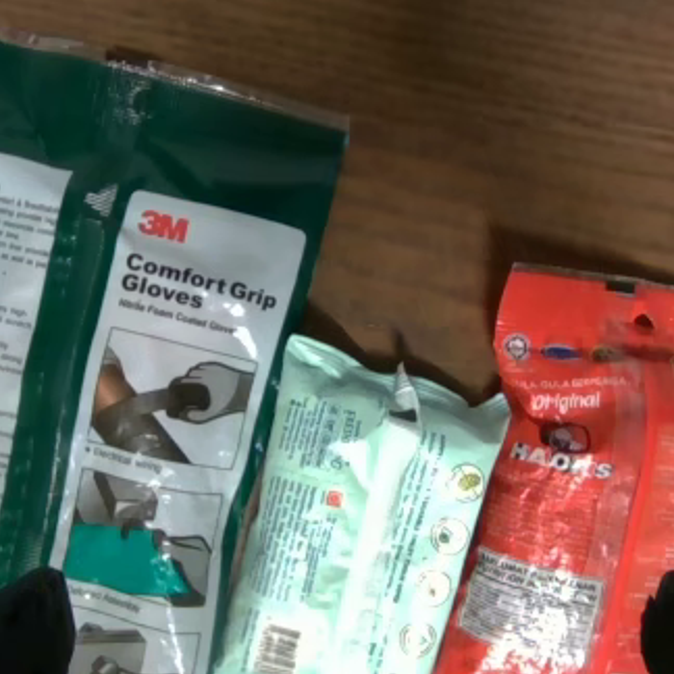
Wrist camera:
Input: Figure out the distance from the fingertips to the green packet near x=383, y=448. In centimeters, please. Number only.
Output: 13.0
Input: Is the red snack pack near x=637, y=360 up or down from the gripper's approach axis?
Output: down
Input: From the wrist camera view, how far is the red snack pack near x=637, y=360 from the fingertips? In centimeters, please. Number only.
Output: 17.2
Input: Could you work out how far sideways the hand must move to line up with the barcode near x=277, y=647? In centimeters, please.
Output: left: 2.5
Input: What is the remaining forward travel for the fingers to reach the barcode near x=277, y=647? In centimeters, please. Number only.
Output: 9.4
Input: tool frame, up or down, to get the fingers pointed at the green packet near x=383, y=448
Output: down
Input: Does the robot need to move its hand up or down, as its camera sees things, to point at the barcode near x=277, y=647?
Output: down
